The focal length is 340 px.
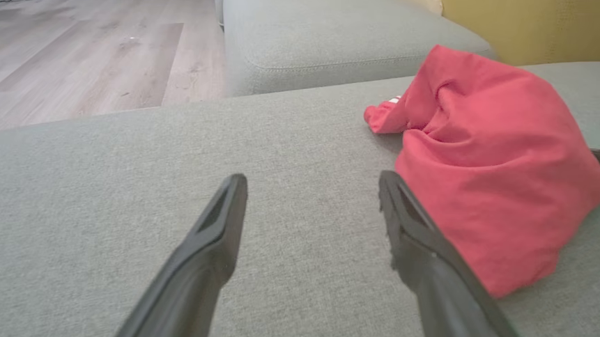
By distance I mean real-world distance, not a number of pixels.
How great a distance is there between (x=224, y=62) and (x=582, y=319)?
163.8 centimetres

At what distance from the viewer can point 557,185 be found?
186 mm

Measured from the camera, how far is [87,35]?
2044 millimetres

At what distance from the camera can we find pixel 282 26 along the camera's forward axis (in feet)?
2.426

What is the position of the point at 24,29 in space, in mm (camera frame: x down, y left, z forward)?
(-923, 1827, 2204)

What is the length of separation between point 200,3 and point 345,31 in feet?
8.025

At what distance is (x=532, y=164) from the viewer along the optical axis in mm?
184

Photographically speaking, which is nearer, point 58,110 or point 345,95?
point 345,95

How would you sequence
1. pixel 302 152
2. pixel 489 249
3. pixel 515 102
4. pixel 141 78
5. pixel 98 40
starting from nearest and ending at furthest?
pixel 489 249
pixel 515 102
pixel 302 152
pixel 141 78
pixel 98 40

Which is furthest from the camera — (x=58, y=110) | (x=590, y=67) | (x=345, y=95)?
(x=58, y=110)

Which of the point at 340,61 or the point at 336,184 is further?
the point at 340,61

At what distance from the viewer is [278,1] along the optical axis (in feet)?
3.033

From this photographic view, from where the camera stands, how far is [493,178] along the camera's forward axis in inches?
7.29

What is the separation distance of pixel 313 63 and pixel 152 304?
608 mm

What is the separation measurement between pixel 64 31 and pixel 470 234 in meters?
2.677

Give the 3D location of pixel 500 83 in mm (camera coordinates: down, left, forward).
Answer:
(-58, -136, 222)

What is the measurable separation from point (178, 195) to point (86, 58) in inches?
72.39

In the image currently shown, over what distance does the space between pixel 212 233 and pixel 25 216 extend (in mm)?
258

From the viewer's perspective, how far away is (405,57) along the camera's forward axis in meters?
0.649

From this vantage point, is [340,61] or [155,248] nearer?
[155,248]

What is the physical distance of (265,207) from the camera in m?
0.252

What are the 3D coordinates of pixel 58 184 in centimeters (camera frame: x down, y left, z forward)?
(1.3, 20.2, 28.8)

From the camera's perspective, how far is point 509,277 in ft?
0.587
